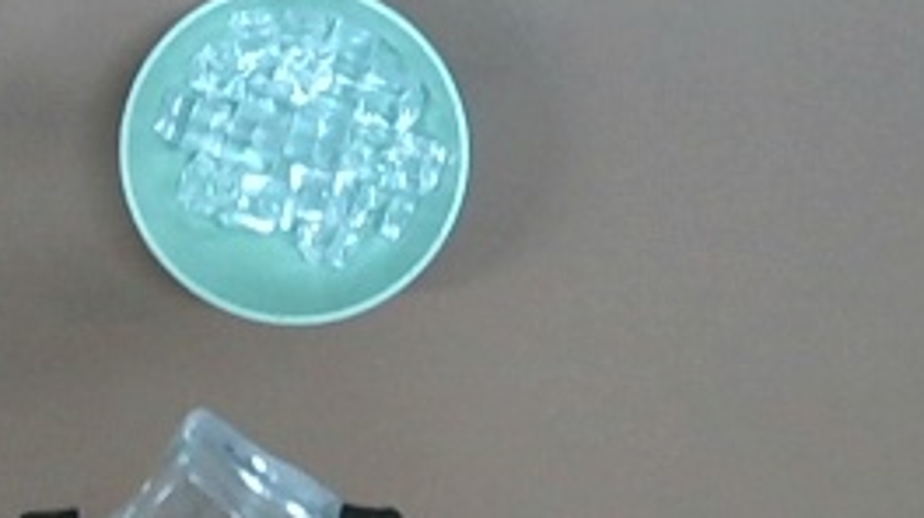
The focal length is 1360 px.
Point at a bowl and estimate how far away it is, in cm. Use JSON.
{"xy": [302, 155], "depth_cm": 55.0}
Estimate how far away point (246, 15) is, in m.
0.539
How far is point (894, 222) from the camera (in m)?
0.569
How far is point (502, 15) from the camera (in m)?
0.565
